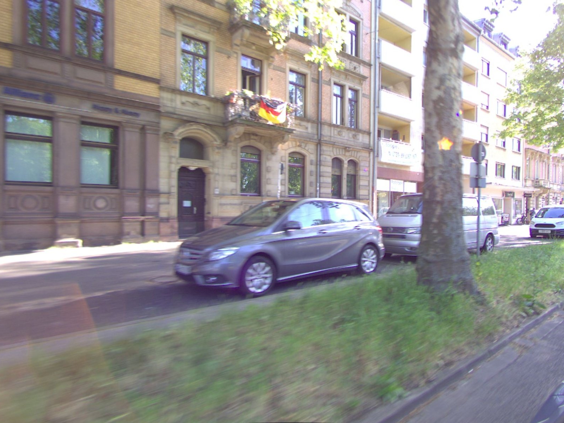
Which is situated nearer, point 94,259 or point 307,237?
point 307,237

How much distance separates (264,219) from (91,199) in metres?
7.74

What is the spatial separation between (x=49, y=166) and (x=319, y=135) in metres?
11.1

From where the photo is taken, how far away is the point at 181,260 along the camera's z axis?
567 cm

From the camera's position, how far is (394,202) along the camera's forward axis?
10.2m

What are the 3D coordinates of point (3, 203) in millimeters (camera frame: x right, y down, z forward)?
(-7857, -210, 10125)

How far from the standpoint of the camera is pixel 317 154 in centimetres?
1725

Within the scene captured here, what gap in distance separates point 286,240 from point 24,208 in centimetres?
896

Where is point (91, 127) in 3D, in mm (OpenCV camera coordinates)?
(-6325, -2705, 11798)

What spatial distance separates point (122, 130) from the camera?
11923mm

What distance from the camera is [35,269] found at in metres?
7.68

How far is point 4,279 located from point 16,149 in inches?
224

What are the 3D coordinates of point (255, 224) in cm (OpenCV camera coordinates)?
(-42, 21, 568)

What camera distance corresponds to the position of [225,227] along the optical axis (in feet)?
19.0

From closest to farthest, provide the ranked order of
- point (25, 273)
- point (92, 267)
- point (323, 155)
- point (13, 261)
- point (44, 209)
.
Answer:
point (25, 273) → point (92, 267) → point (13, 261) → point (44, 209) → point (323, 155)

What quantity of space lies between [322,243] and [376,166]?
48.3 ft

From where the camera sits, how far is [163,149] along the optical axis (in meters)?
12.7

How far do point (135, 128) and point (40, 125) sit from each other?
269 cm

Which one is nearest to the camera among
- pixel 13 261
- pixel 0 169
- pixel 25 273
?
pixel 25 273

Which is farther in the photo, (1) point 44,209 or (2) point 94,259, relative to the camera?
(1) point 44,209

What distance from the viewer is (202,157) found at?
14422 millimetres

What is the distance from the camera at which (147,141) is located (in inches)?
486

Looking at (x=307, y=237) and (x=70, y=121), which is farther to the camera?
(x=70, y=121)
